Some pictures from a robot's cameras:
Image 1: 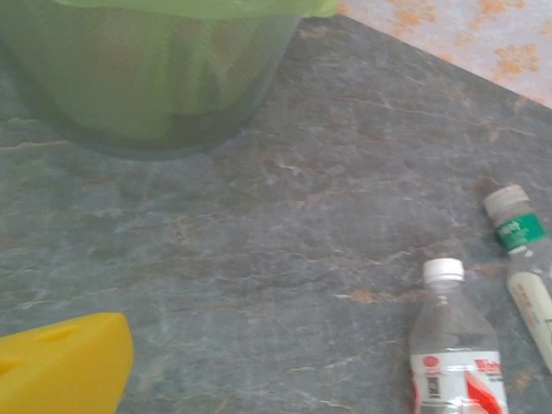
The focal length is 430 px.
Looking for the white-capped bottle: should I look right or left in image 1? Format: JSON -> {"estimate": "right"}
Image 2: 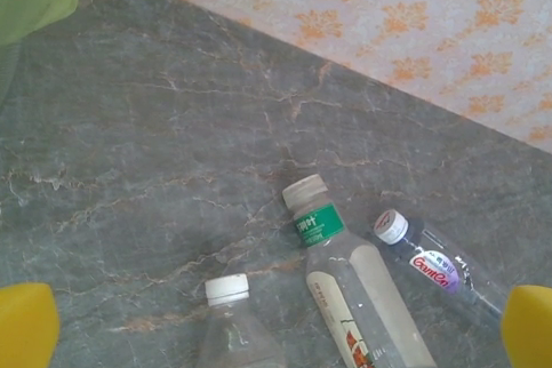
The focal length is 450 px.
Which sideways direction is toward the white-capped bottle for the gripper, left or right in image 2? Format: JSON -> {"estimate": "right"}
